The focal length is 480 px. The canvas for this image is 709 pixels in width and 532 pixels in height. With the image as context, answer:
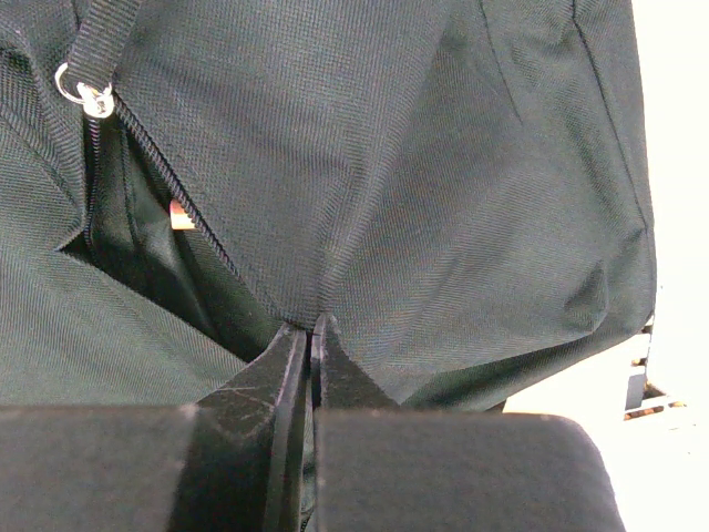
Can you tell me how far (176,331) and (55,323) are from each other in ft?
0.139

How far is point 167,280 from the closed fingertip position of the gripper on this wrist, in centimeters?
6.4

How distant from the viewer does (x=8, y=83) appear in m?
0.137

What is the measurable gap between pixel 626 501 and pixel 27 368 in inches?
18.53

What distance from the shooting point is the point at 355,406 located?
0.078 metres

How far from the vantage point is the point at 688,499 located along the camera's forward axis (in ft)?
1.463

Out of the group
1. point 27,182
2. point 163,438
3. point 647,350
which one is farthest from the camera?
point 647,350

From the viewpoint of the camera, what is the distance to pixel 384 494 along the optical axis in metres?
0.030

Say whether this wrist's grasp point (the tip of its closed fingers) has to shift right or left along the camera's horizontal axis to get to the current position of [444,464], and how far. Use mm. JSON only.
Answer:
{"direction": "right", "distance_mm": 19}

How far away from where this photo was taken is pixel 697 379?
41.0 cm

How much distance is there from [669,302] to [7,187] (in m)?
0.426

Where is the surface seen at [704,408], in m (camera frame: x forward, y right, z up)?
(0.420, 0.300, -0.122)

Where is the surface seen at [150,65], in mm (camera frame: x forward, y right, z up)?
(139, -61, 60)

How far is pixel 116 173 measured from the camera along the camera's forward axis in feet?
0.509

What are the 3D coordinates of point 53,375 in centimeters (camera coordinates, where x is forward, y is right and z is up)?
(17.6, -11.5, -4.2)

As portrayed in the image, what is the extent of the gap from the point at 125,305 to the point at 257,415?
0.404ft

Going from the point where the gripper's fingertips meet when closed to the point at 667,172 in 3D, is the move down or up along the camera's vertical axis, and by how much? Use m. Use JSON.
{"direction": "up", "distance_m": 0.083}

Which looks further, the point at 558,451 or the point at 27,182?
the point at 27,182

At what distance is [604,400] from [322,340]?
0.346 m

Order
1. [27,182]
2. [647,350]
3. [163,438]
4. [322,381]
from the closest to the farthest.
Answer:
[163,438], [322,381], [27,182], [647,350]

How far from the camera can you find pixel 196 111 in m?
0.144

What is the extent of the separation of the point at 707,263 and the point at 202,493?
437 mm

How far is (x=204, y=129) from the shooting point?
14.5 cm

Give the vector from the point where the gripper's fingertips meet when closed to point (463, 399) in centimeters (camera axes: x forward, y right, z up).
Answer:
(11.9, 7.3, -5.5)

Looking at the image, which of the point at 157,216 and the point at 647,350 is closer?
the point at 157,216

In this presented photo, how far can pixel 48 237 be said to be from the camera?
158 millimetres

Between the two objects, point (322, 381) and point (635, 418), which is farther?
point (635, 418)
